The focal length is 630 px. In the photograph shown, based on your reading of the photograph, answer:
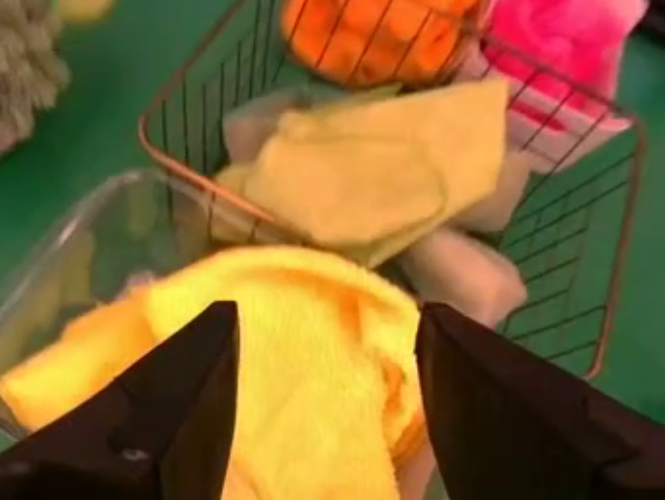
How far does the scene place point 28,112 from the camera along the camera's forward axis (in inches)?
14.48

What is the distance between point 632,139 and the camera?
2.107 ft

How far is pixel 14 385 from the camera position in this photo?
295mm

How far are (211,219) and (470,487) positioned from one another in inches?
12.46

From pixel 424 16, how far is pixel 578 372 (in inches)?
11.66

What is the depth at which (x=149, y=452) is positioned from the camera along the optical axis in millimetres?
58

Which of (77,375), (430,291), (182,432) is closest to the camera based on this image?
(182,432)

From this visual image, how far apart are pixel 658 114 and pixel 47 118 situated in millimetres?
589

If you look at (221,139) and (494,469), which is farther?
(221,139)

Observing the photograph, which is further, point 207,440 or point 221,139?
point 221,139

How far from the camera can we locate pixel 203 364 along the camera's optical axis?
7.8 centimetres

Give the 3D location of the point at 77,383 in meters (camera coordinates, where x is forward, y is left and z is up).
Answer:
(0.309, 0.130, -0.068)

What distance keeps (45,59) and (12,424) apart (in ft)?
0.724

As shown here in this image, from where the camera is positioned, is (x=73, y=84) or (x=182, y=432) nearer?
(x=182, y=432)

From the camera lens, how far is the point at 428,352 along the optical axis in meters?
0.099

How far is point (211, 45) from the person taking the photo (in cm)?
53.0

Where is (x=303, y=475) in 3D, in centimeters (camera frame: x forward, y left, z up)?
(29.1, 1.4, -10.2)

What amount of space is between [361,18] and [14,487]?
20.79 inches

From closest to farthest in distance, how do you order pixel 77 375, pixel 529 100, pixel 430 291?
pixel 77 375 < pixel 430 291 < pixel 529 100

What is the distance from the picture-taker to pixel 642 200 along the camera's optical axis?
0.615m

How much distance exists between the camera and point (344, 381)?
1.023 feet

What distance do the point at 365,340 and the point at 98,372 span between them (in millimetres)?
139

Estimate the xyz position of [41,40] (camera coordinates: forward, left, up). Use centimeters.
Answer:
(36.0, 17.8, 12.8)
